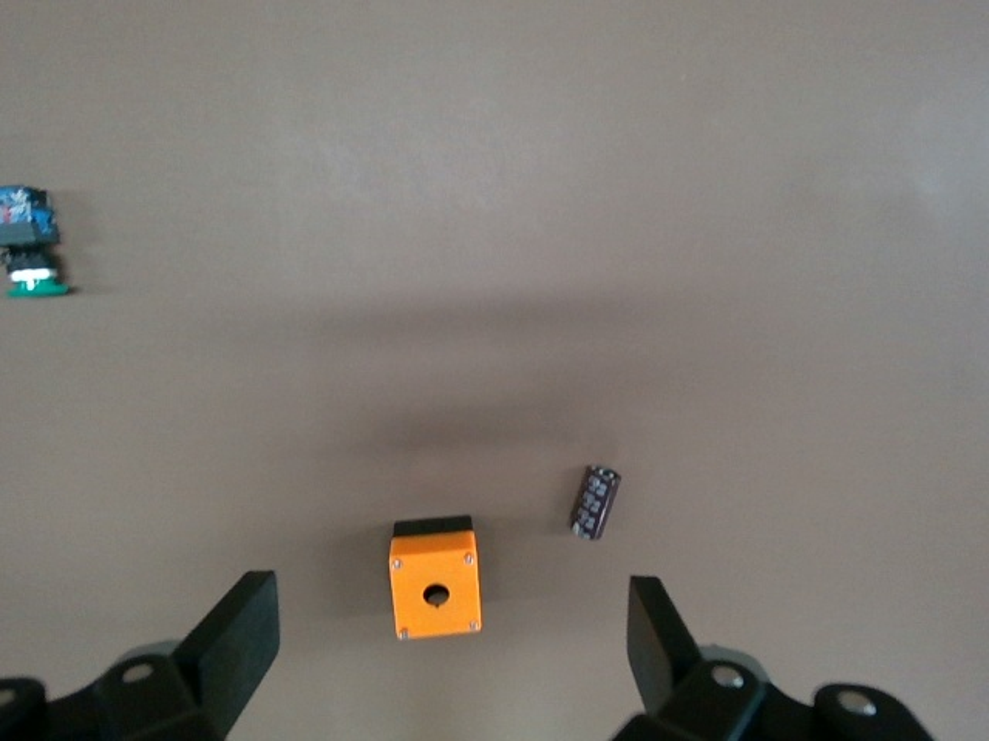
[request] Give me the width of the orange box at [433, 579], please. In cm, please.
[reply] 7.5
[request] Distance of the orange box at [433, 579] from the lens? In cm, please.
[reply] 49.4
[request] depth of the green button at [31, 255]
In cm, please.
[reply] 43.5
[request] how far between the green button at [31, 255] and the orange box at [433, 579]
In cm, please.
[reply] 39.2
